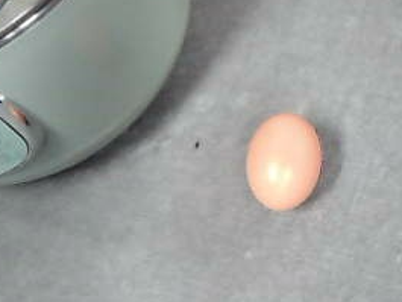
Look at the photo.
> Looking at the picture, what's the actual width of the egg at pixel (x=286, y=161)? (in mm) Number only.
42
